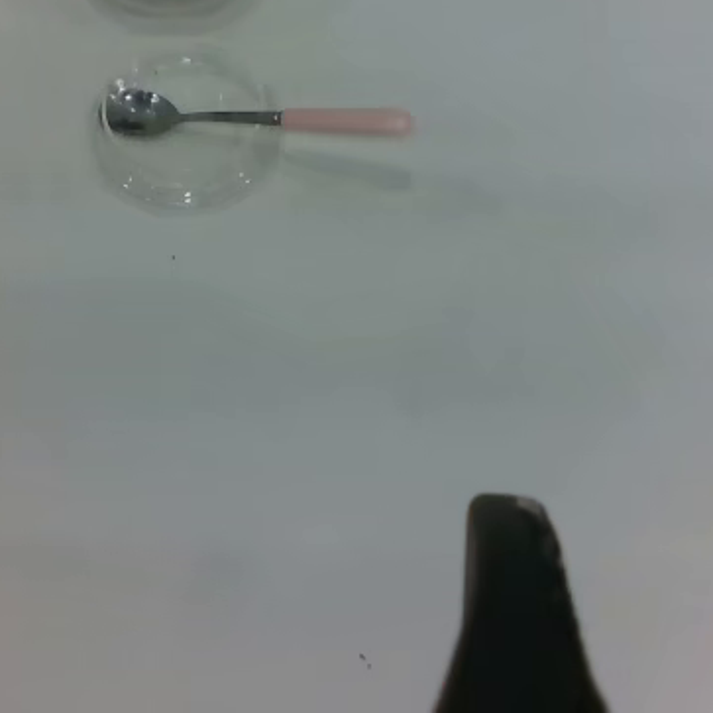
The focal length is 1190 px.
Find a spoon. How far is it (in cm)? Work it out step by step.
Pixel: (134, 112)
Edge pixels: (102, 109), (410, 133)
Size in the image = √((410 − 102)² + (133 − 109)²) = 309 px
Actual size ≈ 14.2 cm
Depth = focal length × actual size / size in the image = 1190 × 14.2 / 309 = 54.7 cm
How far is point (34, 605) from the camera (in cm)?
44.6
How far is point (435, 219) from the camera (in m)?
0.527
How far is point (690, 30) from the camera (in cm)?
57.7
